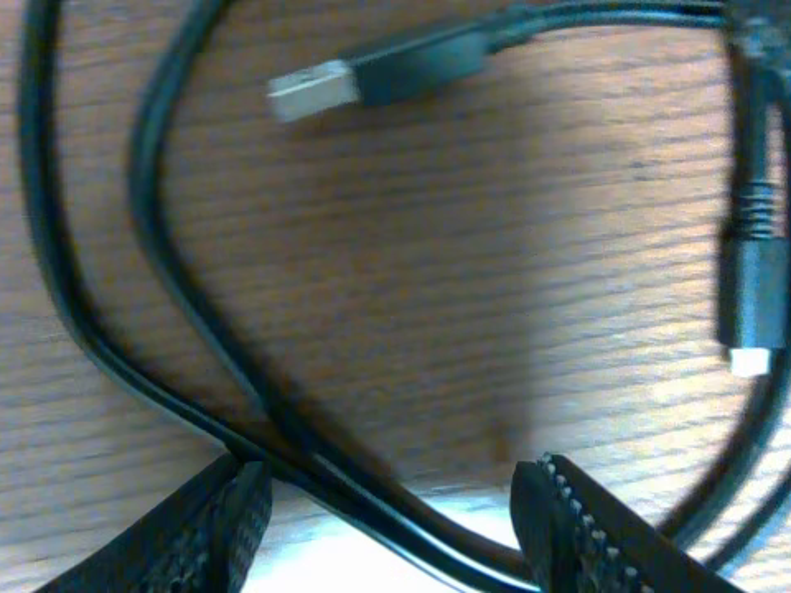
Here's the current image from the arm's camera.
the small plug at (755, 313) separation from fingertips (metres) = 0.08
fingertip-to-USB plug at (317, 91) distance (metres) = 0.07
